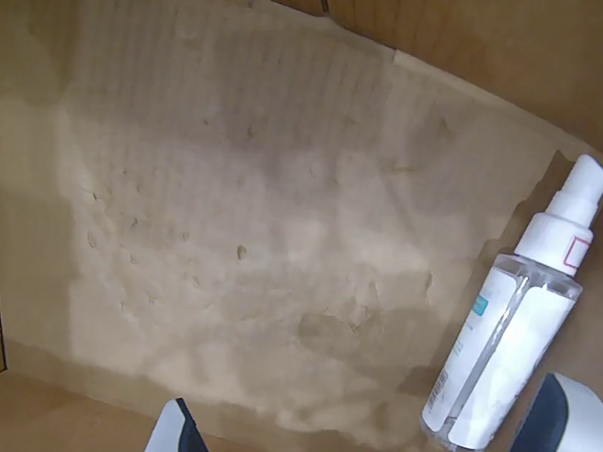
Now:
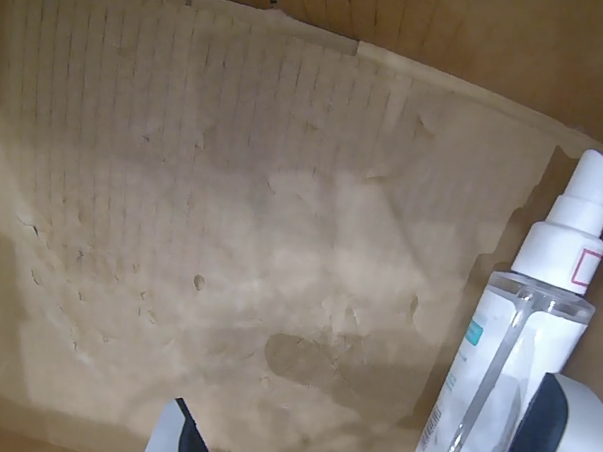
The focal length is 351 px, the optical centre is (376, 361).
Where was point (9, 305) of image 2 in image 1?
[61, 265]
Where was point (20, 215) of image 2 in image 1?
[81, 183]
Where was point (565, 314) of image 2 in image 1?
[558, 292]
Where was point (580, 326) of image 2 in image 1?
[570, 302]
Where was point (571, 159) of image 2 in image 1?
[569, 161]
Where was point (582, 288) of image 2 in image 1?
[572, 270]
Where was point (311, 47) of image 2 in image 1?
[355, 53]
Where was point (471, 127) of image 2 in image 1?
[486, 130]
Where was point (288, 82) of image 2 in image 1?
[333, 82]
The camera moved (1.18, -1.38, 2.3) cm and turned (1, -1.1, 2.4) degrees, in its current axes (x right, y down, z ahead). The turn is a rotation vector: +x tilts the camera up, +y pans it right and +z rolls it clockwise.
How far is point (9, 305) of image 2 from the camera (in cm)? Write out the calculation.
Same point in image 1: (61, 265)
Lens distortion: too large to triangulate
Depth by eye ≈ 15.9 cm
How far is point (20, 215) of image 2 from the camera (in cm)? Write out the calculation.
Same point in image 1: (81, 183)
Lens distortion: too large to triangulate
Depth by eye ≈ 14.1 cm
